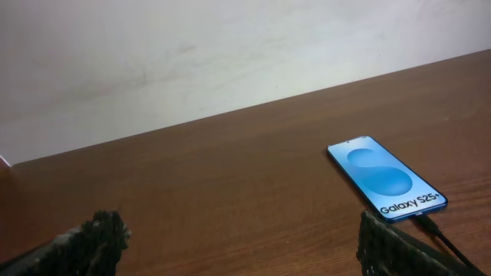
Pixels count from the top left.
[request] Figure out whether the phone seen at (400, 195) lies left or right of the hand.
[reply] right
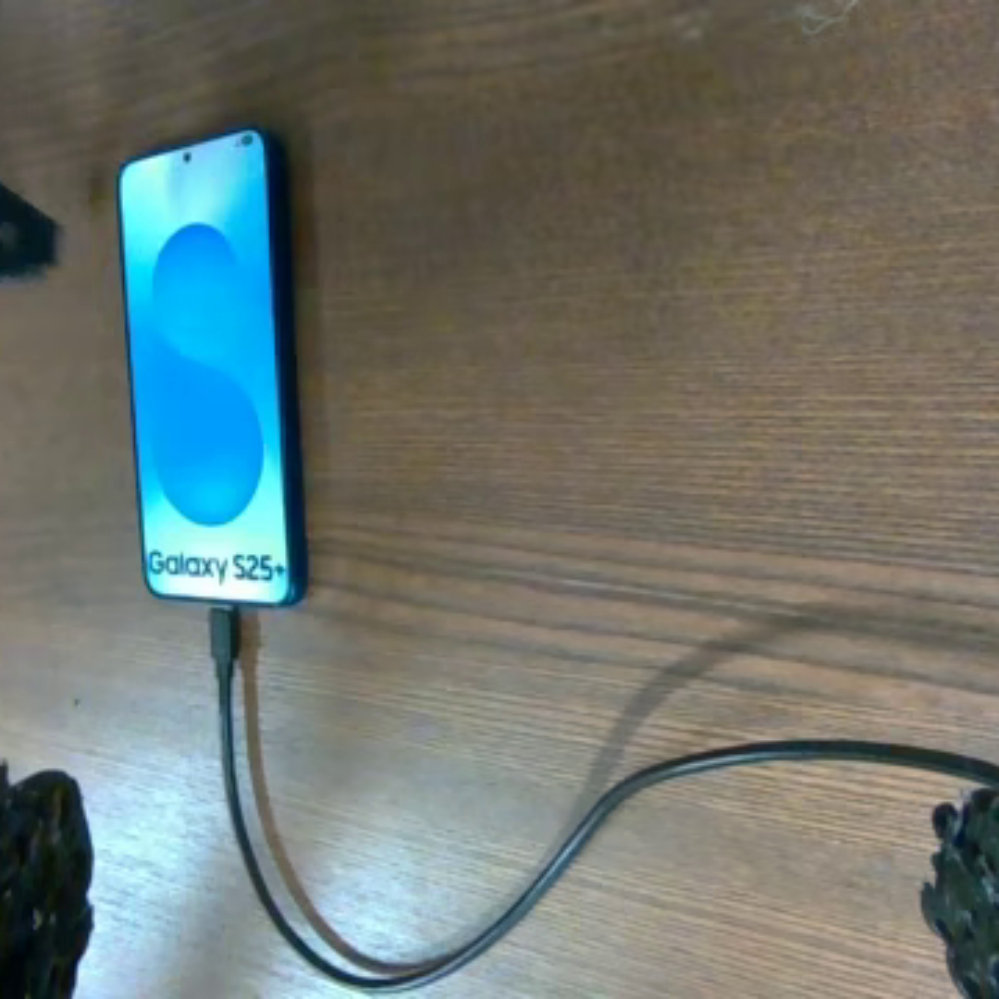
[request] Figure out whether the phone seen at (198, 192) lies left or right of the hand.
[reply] left
